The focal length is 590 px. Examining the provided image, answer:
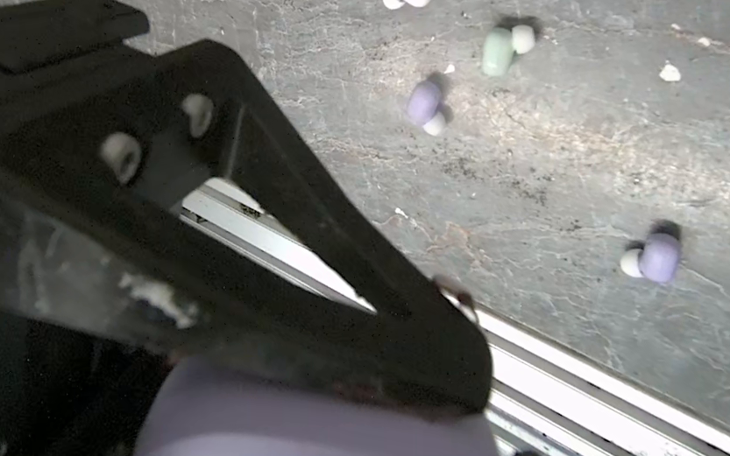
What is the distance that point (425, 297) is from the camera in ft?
0.34

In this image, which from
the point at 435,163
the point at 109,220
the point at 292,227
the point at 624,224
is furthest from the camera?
the point at 435,163

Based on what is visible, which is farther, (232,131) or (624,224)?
(624,224)

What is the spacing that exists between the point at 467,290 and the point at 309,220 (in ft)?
0.86

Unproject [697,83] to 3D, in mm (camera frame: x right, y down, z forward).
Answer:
(138, -58, 252)

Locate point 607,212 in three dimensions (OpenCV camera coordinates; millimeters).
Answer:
(116, -9, 297)

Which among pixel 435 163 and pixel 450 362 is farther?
pixel 435 163

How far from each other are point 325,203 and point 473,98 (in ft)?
0.69

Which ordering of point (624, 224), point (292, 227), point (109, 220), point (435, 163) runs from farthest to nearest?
point (435, 163)
point (624, 224)
point (292, 227)
point (109, 220)

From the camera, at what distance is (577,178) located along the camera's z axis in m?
0.30

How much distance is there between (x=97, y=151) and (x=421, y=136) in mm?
253

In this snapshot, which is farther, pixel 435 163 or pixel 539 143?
pixel 435 163

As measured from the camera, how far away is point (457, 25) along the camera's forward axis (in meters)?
0.29

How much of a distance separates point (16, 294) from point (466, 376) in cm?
6.7

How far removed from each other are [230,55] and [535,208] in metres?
0.23

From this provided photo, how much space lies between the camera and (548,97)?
284 millimetres

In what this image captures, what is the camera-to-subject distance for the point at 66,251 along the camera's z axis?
3.07 inches

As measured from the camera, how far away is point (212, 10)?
362mm

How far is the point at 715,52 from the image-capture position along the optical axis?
244 millimetres

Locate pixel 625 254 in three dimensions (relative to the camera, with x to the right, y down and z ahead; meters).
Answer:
(0.123, 0.009, 0.296)

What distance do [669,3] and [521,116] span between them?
0.258ft

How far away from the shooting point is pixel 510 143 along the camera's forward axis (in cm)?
30.4

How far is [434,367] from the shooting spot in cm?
9.3
